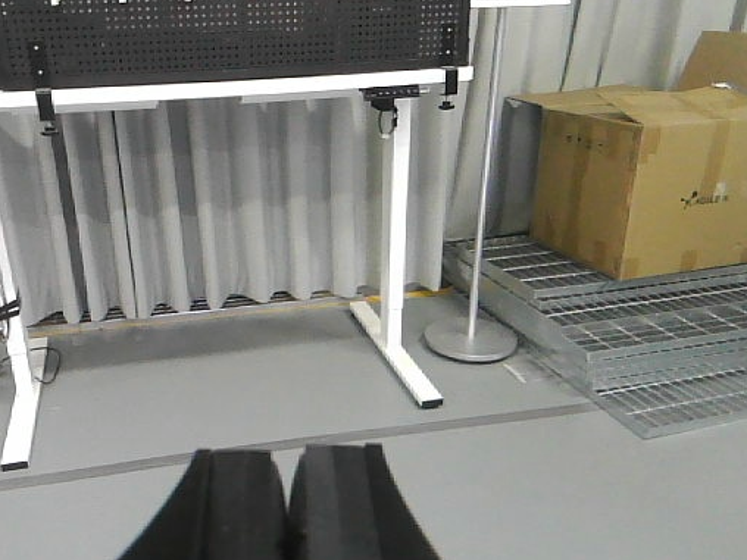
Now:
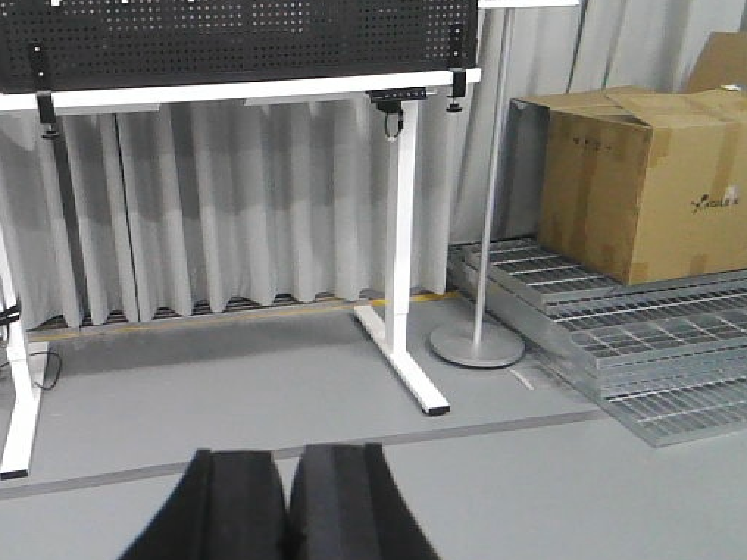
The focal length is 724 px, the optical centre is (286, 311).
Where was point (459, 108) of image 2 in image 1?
[452, 105]
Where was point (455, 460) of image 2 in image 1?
[448, 452]
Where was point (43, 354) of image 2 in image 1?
[42, 350]
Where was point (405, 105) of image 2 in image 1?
[398, 102]
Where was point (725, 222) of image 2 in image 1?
[715, 218]
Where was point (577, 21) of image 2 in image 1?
[570, 20]
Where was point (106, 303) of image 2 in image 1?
[105, 299]
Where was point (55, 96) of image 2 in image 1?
[54, 94]
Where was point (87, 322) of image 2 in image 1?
[86, 318]
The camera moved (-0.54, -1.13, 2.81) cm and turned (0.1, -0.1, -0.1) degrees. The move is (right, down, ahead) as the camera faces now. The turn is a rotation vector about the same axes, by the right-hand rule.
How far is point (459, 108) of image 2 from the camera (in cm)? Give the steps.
In image 1: (452, 105)
Lens distortion: small
With the camera's turn undone = (452, 105) rotated by (-0.1, 0.1, 0.1) degrees = (454, 107)
Parallax in x = 454 - 459 = -5 px, too small to triangulate
Depth by eye ≈ 161.3 cm
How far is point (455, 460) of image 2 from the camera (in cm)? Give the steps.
In image 1: (448, 452)
Lens distortion: small
With the camera's turn undone = (448, 452) rotated by (-0.1, 0.1, 0.1) degrees = (449, 454)
Parallax in x = 449 - 455 = -6 px, too small to triangulate
Depth by eye ≈ 167.3 cm
